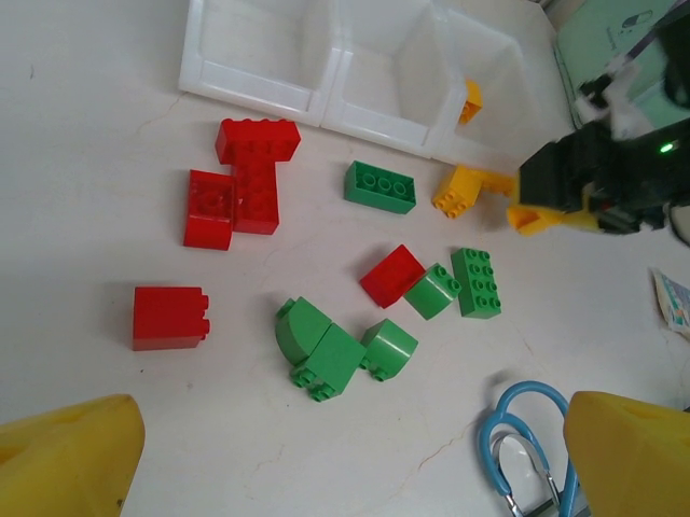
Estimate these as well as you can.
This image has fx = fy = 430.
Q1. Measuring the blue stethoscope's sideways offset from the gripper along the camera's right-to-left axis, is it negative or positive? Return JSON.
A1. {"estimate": "negative"}

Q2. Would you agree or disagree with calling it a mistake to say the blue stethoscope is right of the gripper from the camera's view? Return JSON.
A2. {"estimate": "disagree"}

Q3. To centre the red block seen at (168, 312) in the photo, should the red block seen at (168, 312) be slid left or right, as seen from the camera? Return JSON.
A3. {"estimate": "right"}

